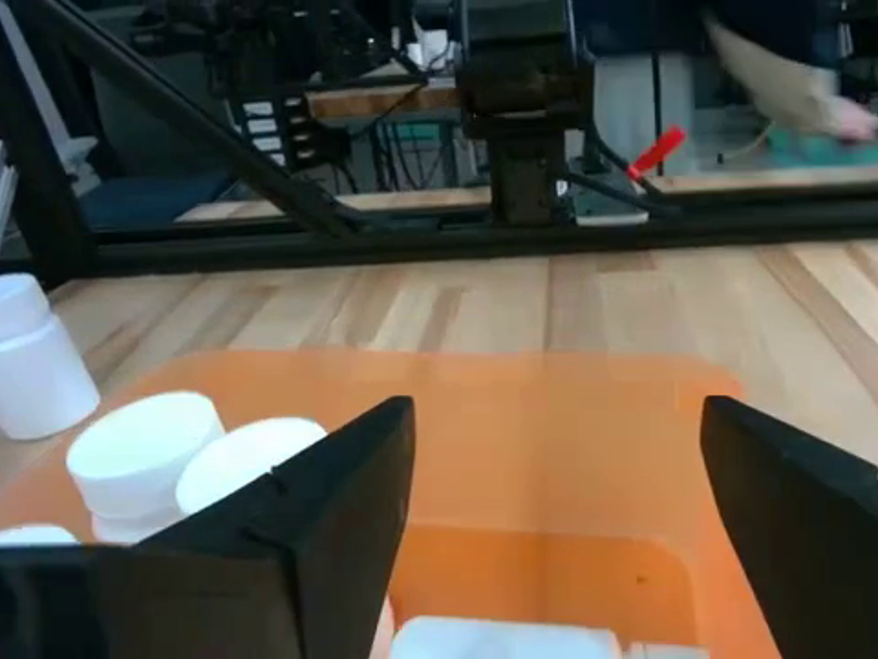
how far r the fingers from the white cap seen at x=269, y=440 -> 8.1 centimeters
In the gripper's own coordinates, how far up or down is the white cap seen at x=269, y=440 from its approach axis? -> 2.2 centimeters down
